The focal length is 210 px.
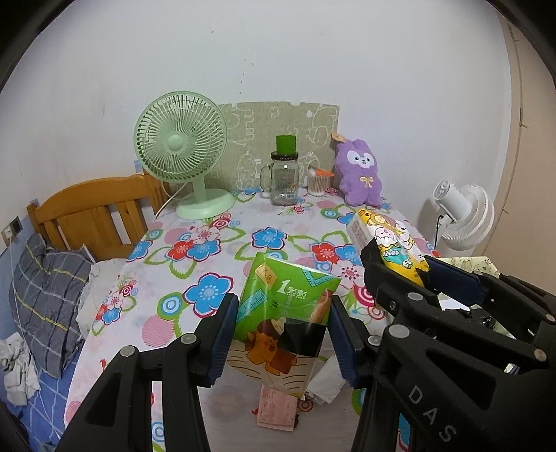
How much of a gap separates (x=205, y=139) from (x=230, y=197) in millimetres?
219

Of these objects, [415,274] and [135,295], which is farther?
[135,295]

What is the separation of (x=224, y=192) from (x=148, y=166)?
244 millimetres

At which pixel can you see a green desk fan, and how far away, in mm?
(181, 146), 371 mm

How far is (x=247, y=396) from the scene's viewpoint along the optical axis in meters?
0.194

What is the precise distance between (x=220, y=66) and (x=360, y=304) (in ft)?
2.251

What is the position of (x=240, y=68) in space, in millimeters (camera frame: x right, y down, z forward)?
(-115, -501, 454)

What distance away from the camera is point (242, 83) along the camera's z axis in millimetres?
484

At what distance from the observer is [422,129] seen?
585 mm

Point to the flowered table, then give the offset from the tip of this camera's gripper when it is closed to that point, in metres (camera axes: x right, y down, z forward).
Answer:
(215, 243), offset (-0.134, -0.033, 0.303)

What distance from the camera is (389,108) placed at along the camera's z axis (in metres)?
0.546

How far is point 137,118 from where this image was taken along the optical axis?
0.481 m

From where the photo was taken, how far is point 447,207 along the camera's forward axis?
0.604 metres

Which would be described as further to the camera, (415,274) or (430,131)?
(430,131)

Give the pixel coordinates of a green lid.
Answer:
(285,145)

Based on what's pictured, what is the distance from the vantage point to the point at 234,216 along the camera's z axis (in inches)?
20.71

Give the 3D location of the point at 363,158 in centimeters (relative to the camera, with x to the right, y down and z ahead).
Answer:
(24.6, -25.0, 56.3)

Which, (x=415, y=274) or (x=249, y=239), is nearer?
(x=415, y=274)

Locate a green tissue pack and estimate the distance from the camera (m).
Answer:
(285, 306), 0.109 m

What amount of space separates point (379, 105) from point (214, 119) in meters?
0.531

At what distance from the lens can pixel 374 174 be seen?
1.851ft

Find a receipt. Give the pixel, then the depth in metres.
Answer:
[278,407], 0.175 metres
